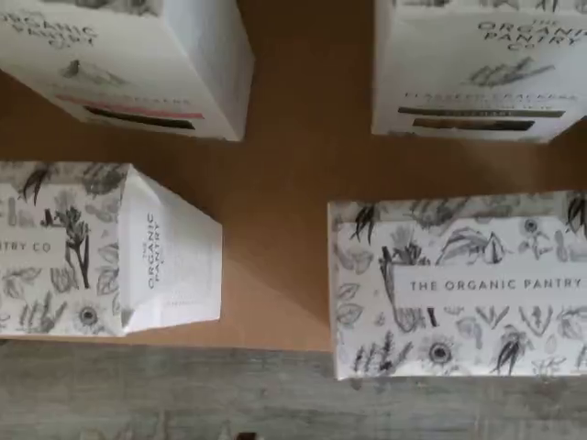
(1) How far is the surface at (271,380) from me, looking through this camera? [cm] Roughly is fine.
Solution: Looks like 44 cm.
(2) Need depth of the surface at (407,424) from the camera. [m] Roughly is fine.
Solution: Looks like 0.43 m.
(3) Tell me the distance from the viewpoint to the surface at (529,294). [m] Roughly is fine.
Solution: Somewhere near 0.19 m.
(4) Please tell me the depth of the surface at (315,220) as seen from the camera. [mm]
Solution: Somewhere near 384 mm.
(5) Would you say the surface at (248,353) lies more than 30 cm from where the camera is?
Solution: Yes
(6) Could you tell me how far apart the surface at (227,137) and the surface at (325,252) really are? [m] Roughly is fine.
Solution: Approximately 0.10 m.
